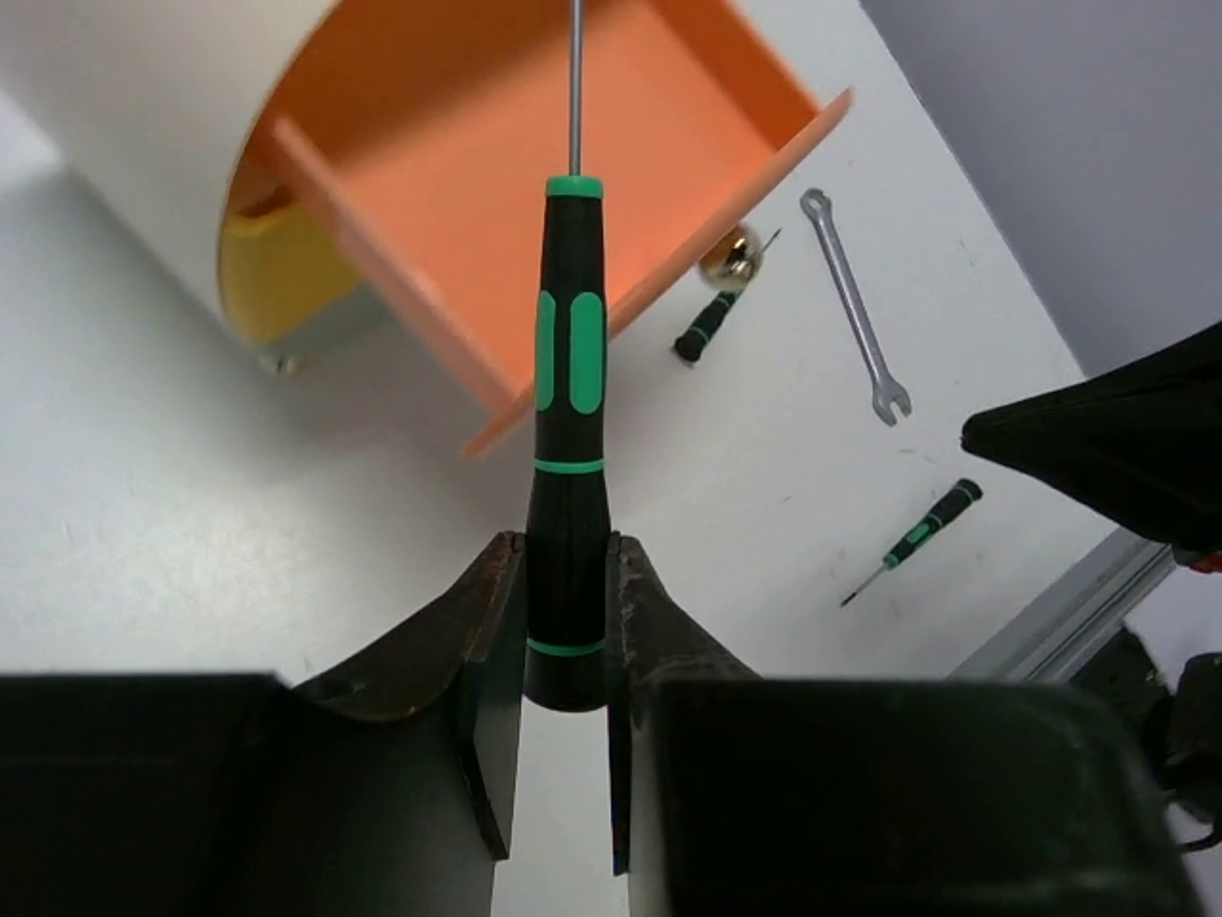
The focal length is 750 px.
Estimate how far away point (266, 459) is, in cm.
37.7
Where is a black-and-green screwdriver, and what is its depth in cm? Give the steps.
Pixel: (569, 516)
Endpoints: (537, 354), (606, 355)
Size in the image = √((606 − 537)² + (355 − 354)²) = 69 px
True size ≈ 1.2 cm
Distance = focal length × true size ÷ size in the image = 750 × 1.2 ÷ 69 = 13.0 cm
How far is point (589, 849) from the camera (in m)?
0.388
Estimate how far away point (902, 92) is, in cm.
65.7
